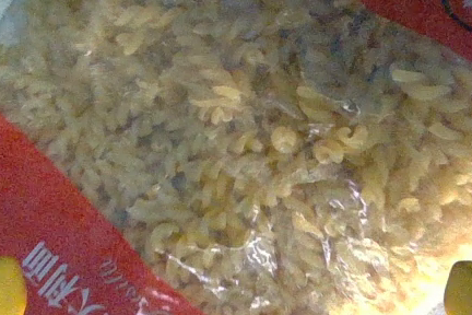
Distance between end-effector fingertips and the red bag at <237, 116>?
Close to 1.8 inches.
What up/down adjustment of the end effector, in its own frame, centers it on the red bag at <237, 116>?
Go 0.8 inches up.
